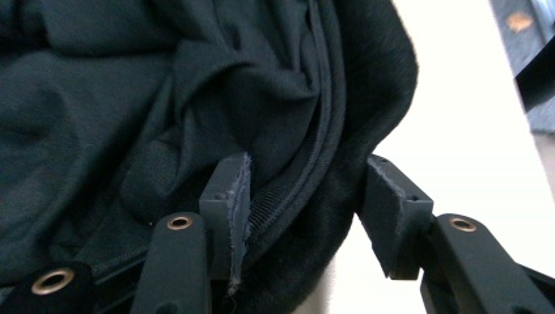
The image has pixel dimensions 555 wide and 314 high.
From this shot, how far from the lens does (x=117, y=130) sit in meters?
0.095

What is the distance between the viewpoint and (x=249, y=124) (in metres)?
0.089

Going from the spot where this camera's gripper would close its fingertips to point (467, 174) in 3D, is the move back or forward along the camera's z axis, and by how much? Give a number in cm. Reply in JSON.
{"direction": "forward", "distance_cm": 2.2}

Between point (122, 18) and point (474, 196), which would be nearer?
point (122, 18)

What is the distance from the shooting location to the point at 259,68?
0.084 meters

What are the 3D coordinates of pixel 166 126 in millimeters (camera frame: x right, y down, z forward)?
(-38, -11, 98)

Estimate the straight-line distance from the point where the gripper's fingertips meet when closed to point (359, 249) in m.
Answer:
0.043

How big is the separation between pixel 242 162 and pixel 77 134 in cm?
5.6

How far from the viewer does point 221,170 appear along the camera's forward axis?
0.080 m

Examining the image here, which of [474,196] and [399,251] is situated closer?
[399,251]

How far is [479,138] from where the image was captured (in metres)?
0.142

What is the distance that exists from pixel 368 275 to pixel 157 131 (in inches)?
4.01

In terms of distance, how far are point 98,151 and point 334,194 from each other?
76 mm

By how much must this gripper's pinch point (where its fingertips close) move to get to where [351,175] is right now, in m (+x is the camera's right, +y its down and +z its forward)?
(0.012, -0.002, -0.029)

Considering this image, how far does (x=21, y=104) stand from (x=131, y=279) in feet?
0.260

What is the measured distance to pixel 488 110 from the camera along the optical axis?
0.148 meters

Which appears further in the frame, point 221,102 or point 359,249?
point 359,249

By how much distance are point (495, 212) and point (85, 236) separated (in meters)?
0.168

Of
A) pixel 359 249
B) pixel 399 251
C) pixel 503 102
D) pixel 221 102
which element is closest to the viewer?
pixel 399 251

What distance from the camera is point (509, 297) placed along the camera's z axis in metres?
0.044

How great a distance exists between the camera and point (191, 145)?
0.289 feet

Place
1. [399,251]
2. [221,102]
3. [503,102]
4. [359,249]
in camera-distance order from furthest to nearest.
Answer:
1. [503,102]
2. [359,249]
3. [221,102]
4. [399,251]

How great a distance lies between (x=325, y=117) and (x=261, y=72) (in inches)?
0.90

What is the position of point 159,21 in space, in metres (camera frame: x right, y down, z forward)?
(-0.042, -0.048, 0.101)

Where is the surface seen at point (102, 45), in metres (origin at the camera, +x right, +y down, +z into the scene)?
(-0.062, -0.040, 0.101)

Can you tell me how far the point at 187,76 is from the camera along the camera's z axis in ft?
0.297

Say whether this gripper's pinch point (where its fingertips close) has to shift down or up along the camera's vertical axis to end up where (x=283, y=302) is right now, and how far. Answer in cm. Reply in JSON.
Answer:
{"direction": "down", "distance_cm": 3.2}
